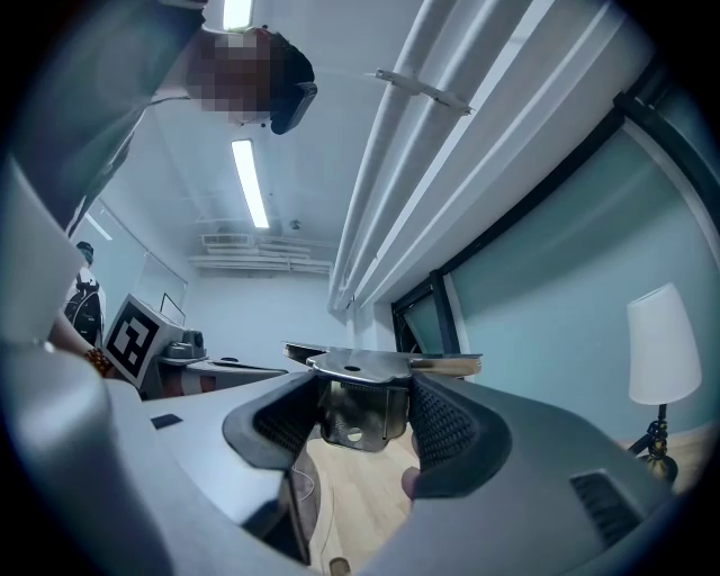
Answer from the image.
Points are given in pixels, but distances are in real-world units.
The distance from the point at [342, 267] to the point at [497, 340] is 145.0 centimeters.
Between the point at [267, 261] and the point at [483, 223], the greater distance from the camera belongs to the point at [267, 261].
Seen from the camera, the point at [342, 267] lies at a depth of 170.4 centimeters.
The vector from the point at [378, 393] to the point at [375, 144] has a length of 92.7 centimeters.
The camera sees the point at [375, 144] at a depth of 65.1 centimeters.
